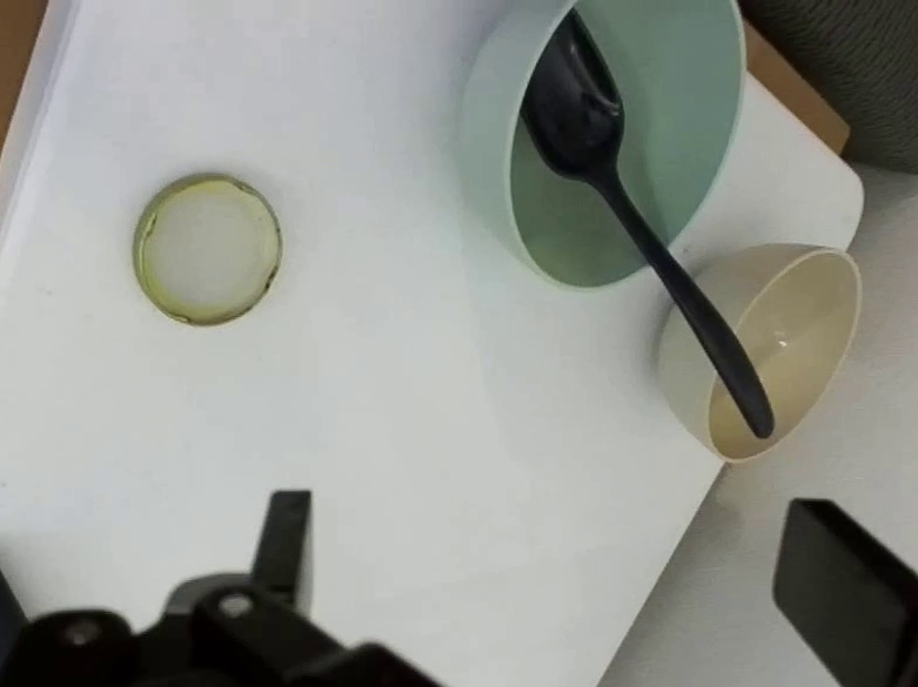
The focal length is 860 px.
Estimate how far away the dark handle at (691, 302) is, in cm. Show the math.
Actual span: about 15.8 cm
Endpoints: (607, 172), (773, 429)
Apparent span = sqrt((773 - 607)^2 + (429 - 172)^2) = 306 px
Depth = focal length * actual span / apparent span = 860 * 15.8 / 306 = 44.4 cm
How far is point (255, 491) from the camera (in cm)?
46.3
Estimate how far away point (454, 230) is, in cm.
45.7
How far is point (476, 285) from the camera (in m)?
0.48
